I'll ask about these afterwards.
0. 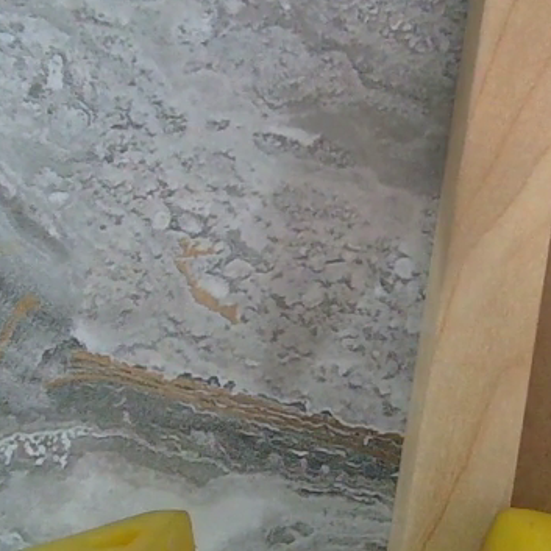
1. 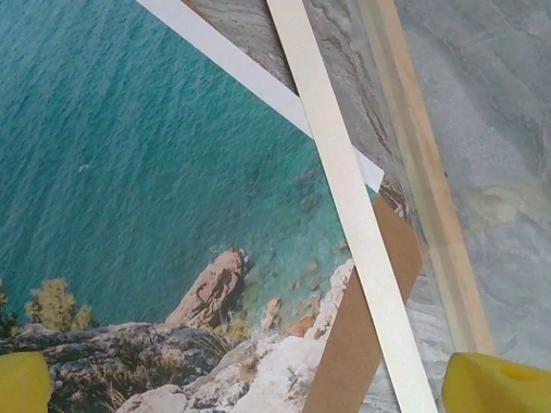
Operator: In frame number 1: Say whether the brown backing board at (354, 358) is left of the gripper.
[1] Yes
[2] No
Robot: [2] No
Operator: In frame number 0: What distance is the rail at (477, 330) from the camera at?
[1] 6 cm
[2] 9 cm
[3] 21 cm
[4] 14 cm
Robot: [2] 9 cm
